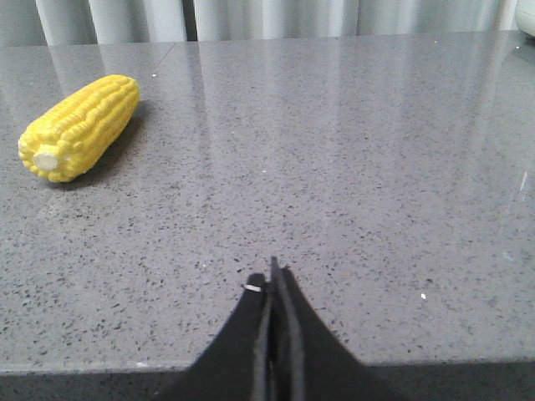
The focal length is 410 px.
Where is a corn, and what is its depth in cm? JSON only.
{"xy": [65, 141], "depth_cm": 27.5}
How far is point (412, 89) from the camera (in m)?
0.456
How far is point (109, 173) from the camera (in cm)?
31.2
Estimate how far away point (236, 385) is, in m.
0.065
